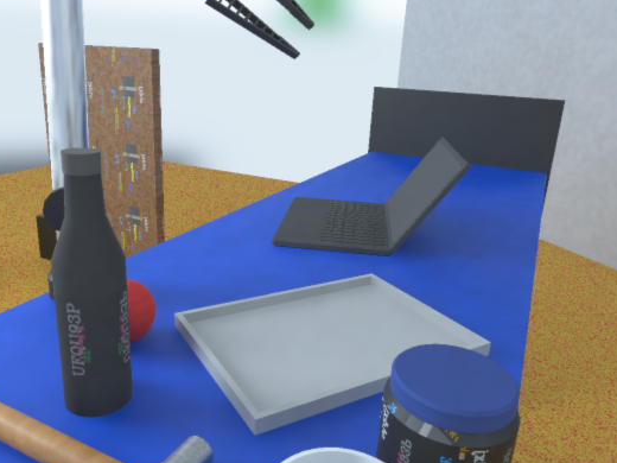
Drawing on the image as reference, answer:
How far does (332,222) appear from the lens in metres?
1.010

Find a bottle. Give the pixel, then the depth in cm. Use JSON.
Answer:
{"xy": [90, 293], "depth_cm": 42.6}

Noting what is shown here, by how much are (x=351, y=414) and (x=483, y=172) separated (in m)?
1.296

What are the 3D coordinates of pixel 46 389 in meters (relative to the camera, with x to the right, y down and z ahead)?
(-0.248, 0.150, 0.493)

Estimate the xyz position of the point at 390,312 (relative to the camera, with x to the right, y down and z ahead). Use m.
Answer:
(0.106, 0.105, 0.685)

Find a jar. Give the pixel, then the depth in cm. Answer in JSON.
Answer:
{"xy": [450, 427], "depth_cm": 30.1}

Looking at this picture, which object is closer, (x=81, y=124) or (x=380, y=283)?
(x=81, y=124)

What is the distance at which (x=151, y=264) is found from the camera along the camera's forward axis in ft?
2.614

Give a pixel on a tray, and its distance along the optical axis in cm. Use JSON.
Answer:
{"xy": [312, 346], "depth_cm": 59.4}

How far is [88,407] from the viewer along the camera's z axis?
0.458 meters

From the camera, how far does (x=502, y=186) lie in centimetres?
145.6

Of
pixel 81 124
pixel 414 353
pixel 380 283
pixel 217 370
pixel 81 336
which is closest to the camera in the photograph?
pixel 414 353

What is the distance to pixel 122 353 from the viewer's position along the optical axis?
0.463 metres

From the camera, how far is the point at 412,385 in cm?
31.8

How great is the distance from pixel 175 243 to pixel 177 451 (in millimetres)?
528

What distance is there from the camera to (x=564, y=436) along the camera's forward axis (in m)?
1.902

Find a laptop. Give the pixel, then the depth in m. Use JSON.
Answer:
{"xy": [373, 220], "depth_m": 1.044}

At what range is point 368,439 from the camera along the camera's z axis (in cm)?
45.8

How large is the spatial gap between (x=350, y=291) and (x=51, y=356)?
0.384 meters

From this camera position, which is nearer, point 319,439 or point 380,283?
point 319,439

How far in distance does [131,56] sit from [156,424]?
1.693 meters
